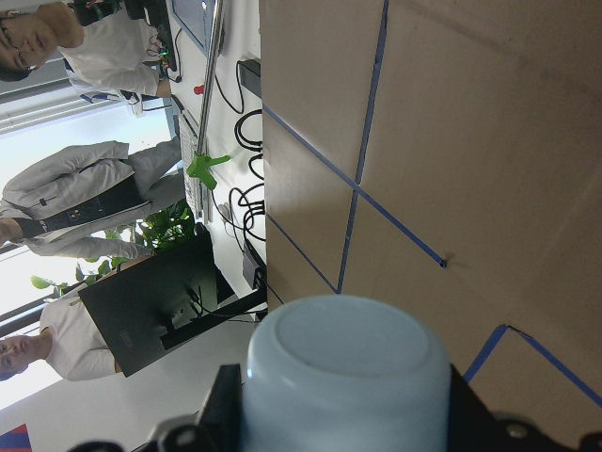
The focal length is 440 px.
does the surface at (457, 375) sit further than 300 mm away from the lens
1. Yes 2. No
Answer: 2.
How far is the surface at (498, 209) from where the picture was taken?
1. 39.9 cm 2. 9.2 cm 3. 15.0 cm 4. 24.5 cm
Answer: 1.
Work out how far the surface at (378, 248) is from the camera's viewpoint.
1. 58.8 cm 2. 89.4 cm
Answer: 1.
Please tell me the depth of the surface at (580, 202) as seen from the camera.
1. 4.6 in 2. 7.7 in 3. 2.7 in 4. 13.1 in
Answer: 4.
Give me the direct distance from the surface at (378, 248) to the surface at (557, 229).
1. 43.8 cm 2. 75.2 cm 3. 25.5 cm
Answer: 3.
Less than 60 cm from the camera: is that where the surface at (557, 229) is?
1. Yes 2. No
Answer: 1.
